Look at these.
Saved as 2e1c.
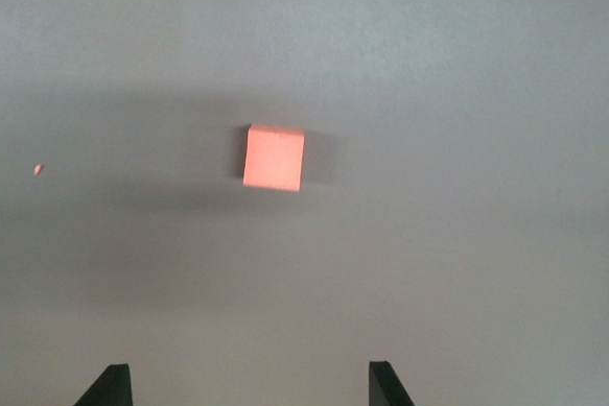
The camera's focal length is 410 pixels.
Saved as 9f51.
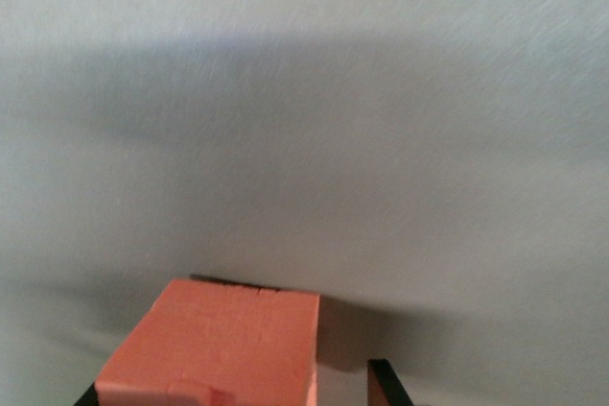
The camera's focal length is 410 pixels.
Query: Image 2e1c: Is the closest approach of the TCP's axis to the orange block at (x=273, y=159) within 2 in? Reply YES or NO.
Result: NO.
